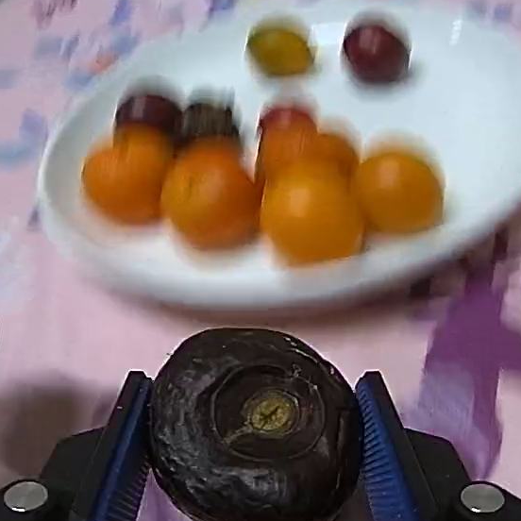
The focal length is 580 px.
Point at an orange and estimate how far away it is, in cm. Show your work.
Position in the image: (124, 171)
Endpoints: (114, 220), (136, 126)
Size in pixels = sqrt((136 - 114)^2 + (220 - 126)^2) = 97 px
Real size ≈ 4.5 cm
Distance from the camera = focal length * real size / size in pixels = 580 * 4.5 / 97 = 26.9 cm
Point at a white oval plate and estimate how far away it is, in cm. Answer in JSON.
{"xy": [476, 102], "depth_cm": 28.1}
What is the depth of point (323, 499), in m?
0.098
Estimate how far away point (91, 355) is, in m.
0.226
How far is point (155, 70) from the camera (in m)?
0.356
